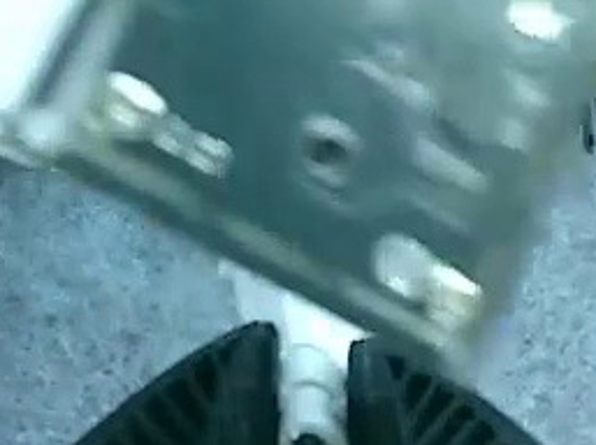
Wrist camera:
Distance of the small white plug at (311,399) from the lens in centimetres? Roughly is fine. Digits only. 12
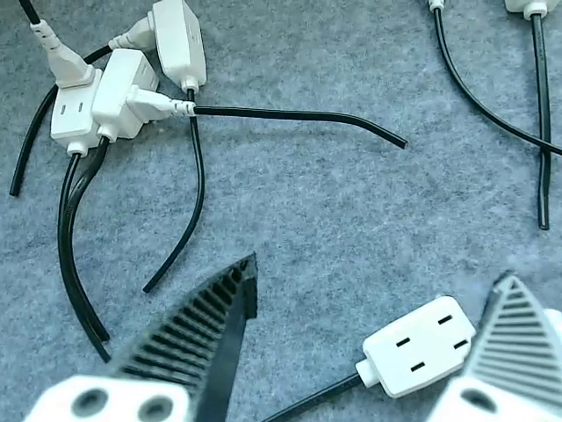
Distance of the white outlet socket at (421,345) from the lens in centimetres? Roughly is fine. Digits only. 18
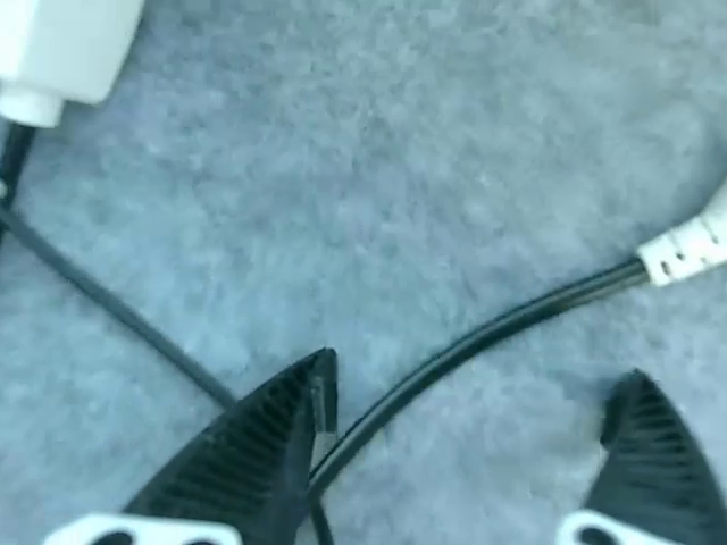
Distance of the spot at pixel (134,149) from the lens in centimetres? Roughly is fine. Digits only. 12
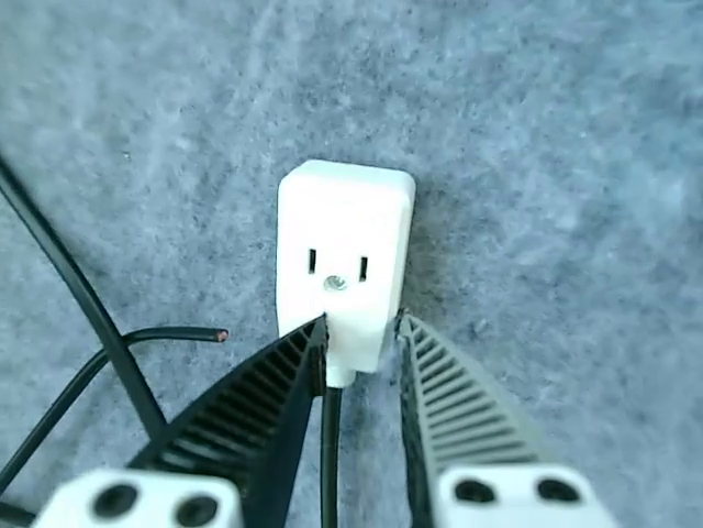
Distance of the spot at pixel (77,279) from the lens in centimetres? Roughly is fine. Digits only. 14
